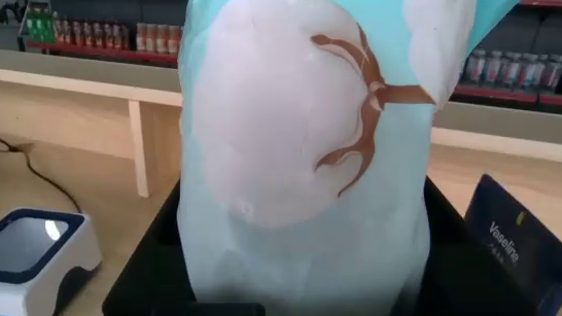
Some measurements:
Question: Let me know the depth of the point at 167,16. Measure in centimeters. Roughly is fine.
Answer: 210 centimeters

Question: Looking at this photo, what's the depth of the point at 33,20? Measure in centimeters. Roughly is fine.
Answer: 194 centimeters

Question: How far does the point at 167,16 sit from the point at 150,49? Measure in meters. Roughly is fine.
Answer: 0.25 meters

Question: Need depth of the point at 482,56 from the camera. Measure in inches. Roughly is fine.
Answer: 61 inches

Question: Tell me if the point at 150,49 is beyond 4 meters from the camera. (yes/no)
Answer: No

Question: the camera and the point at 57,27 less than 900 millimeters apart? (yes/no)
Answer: No

